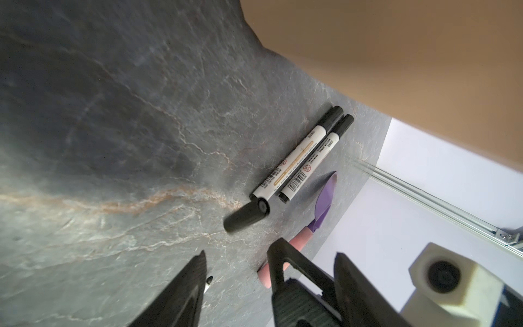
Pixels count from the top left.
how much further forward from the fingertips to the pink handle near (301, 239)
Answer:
5.5 inches.
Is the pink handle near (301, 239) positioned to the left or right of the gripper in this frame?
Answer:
Right.
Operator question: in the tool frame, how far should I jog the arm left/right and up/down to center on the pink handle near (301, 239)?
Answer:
2.3 inches to the right / 5.5 inches down.
